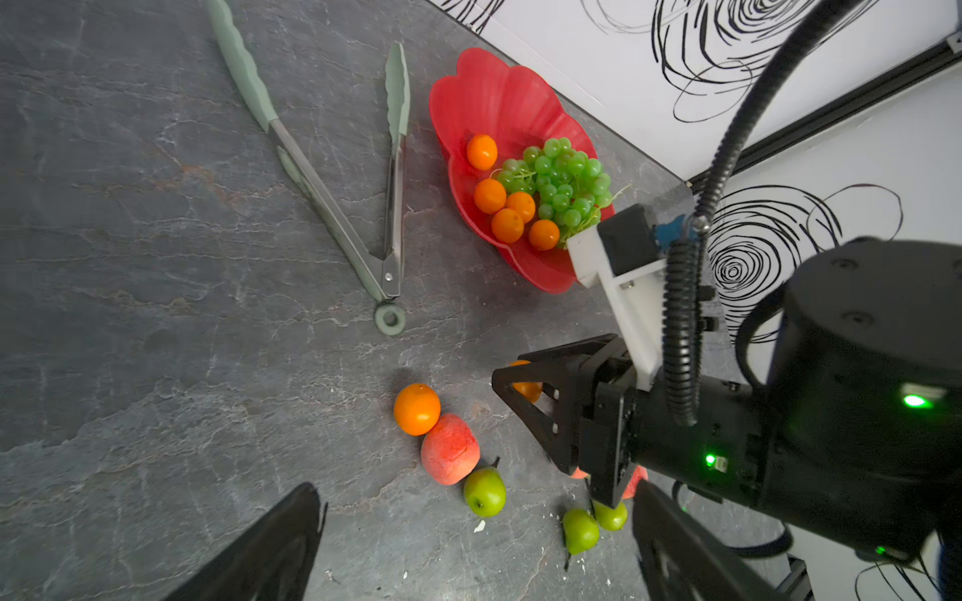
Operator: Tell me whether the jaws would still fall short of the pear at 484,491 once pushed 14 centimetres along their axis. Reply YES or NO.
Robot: NO.
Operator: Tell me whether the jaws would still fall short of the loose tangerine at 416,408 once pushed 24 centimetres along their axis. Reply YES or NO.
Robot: NO.
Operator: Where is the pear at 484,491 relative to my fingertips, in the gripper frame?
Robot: Right 0.6 centimetres; down 13.8 centimetres; forward 10.3 centimetres.
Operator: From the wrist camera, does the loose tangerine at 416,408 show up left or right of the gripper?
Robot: Left.
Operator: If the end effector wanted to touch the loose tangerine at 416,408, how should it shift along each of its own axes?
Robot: Left 4.0 centimetres; down 7.6 centimetres; forward 11.6 centimetres.
